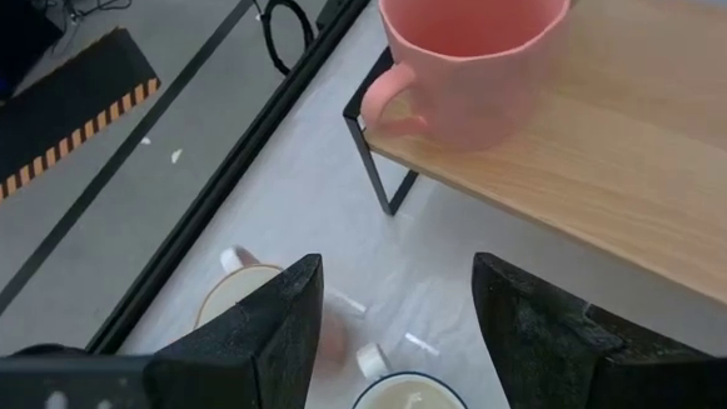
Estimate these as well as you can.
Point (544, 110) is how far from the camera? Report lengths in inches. 10.5in
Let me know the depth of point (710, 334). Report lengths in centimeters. 32.6cm
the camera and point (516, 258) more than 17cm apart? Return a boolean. True
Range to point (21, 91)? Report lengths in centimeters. 206.1cm
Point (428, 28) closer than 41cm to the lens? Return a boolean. True
